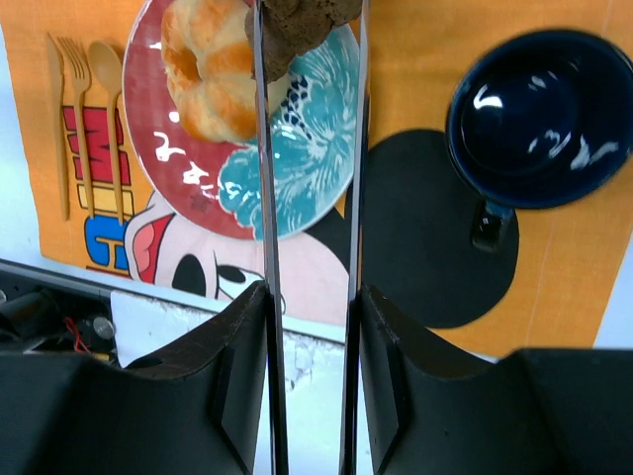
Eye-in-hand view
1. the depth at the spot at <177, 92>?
31.8 centimeters.
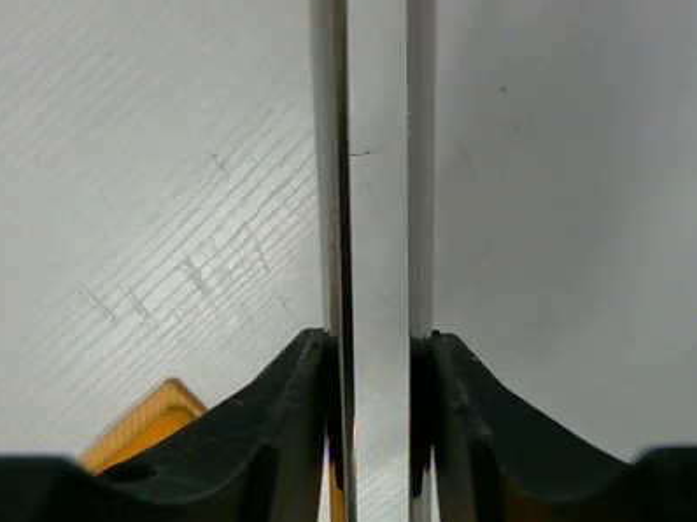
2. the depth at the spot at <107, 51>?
21.0 centimeters.
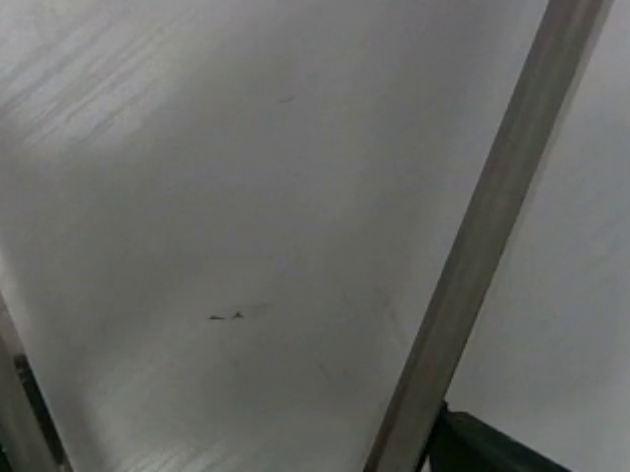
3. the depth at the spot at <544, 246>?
15.2 centimeters.
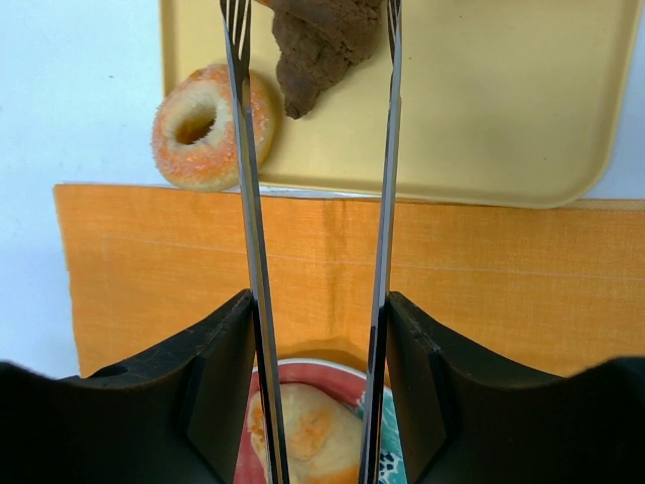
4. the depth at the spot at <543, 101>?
24.0 centimeters.
